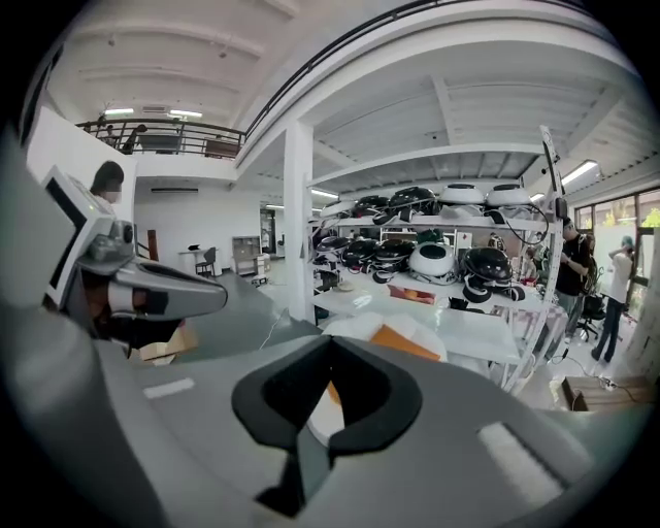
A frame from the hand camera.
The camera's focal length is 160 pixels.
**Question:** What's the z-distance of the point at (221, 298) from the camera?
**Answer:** 0.13 metres from the camera.

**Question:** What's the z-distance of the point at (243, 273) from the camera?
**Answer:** 4.79 metres from the camera.

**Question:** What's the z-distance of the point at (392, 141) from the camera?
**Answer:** 2.06 metres from the camera.

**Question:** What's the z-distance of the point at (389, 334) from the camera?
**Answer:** 0.85 metres from the camera.

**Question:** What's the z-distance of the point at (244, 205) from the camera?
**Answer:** 4.49 metres from the camera.

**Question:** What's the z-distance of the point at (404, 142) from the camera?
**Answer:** 2.03 metres from the camera.

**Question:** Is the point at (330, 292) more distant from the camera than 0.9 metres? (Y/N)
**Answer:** Y

